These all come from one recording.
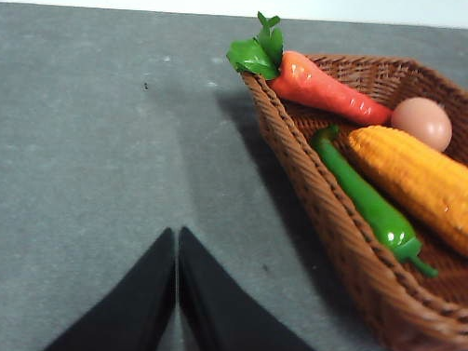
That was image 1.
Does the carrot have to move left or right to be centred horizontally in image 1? Left.
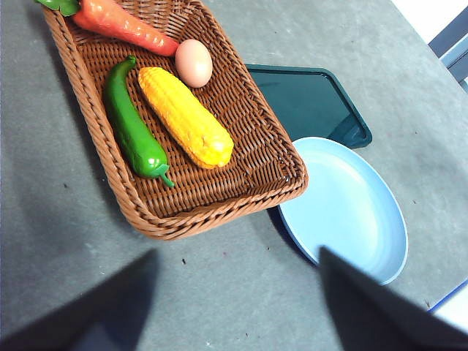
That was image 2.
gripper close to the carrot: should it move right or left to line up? Left.
